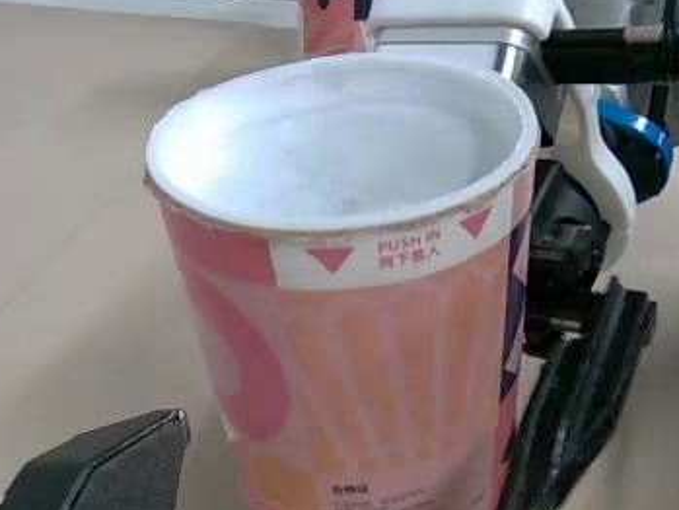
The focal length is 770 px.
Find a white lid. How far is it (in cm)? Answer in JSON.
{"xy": [329, 145], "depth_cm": 14.6}
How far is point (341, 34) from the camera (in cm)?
50.1
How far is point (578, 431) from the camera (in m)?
0.180
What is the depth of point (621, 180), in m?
0.223
